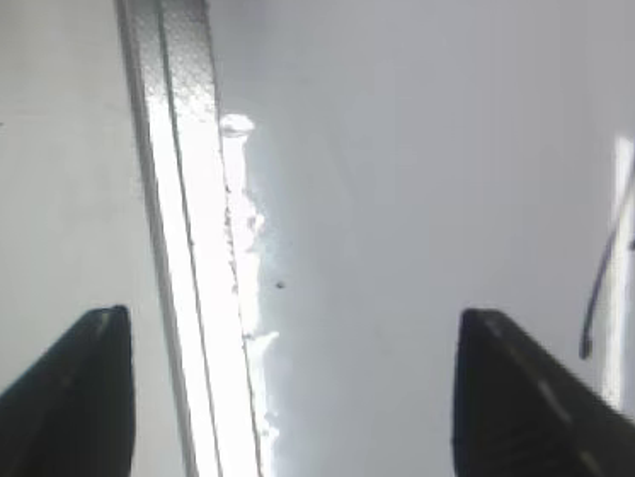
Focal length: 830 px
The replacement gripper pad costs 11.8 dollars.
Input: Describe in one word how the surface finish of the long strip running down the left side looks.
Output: Shiny
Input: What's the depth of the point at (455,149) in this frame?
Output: 22.0 cm.
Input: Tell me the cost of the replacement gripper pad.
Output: The replacement gripper pad costs 11.8 dollars.
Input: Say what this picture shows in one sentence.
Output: A close, blurry view of a pale grey surface with a bright metallic-looking strip running down the left side, two dark gripper fingers at the bottom and a thin dark wire-like object at the right edge.
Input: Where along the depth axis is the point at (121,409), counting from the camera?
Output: 11.2 cm.
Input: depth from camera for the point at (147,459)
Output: 23.9 cm.
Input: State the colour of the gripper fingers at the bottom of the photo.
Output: The gripper fingers are black.
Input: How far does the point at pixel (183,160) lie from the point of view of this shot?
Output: 20.0 cm.
